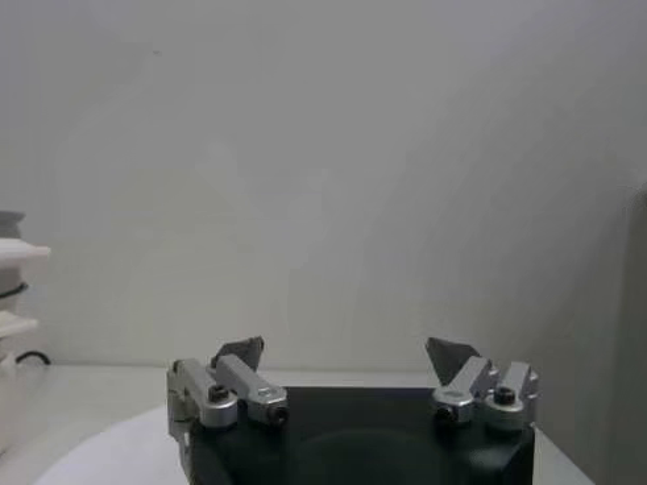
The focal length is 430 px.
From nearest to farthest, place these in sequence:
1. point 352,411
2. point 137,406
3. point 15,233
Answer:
1. point 352,411
2. point 15,233
3. point 137,406

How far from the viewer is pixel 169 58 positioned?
62.7cm

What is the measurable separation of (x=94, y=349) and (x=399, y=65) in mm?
620

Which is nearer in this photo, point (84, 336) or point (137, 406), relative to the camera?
point (137, 406)

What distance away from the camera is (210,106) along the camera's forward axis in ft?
2.061

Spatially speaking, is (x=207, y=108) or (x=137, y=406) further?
(x=207, y=108)

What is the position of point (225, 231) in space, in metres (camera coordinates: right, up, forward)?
(-0.144, 0.017, 0.638)

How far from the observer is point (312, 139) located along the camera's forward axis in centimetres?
62.6

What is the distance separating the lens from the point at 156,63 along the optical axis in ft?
2.060

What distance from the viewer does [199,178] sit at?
63.4 cm

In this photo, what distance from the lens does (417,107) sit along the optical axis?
619 millimetres

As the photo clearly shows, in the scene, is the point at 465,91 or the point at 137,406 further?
the point at 465,91

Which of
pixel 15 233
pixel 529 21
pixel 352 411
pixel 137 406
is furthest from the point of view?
pixel 529 21

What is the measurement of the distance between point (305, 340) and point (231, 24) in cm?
47.3

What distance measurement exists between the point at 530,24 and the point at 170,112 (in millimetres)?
530

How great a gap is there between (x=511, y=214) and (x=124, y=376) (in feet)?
1.961

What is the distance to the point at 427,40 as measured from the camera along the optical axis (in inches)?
24.04

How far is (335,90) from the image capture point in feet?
2.035

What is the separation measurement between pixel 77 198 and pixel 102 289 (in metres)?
0.140

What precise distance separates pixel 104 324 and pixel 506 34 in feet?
2.379

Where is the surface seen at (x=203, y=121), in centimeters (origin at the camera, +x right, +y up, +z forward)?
(-17.5, 17.6, 63.0)

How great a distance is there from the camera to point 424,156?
0.624m

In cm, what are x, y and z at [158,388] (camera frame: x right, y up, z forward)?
(-21.3, -18.8, 55.6)
